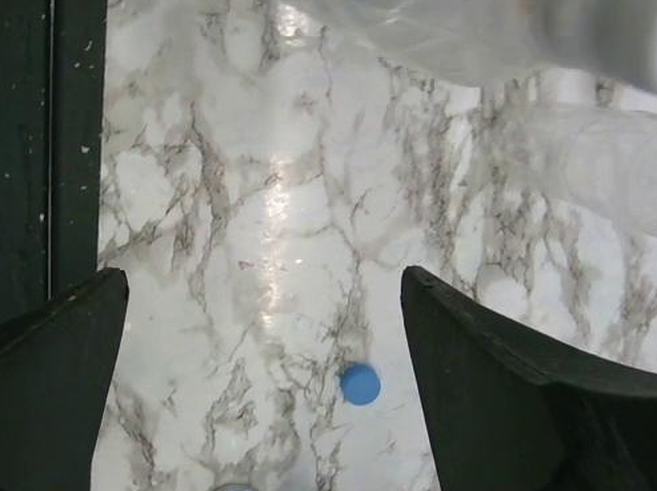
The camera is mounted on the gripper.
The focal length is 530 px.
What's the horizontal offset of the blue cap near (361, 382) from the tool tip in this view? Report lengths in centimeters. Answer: Right 7.2 cm
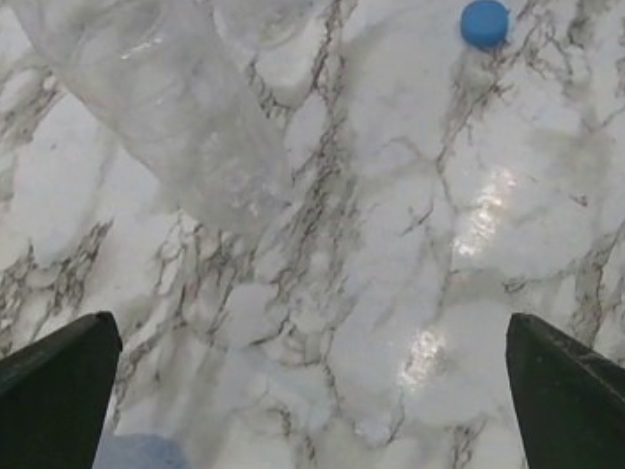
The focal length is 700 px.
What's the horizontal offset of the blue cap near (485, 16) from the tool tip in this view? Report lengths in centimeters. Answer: Right 10.6 cm
